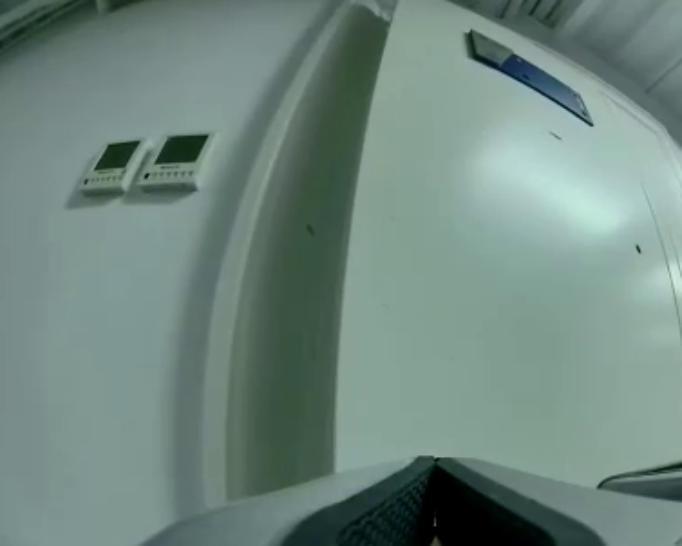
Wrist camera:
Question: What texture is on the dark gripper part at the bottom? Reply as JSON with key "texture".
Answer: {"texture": "fine mesh-like grid"}

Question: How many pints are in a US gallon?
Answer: There are 8 US pints in a US gallon.

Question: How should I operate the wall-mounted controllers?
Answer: Press their buttons gently.

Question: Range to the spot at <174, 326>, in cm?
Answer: 25.0 cm.

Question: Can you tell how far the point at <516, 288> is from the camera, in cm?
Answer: 19.8 cm.

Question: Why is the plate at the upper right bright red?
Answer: It isn't red; the plate is mostly blue with a greyish end.

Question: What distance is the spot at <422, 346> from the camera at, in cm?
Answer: 17.8 cm.

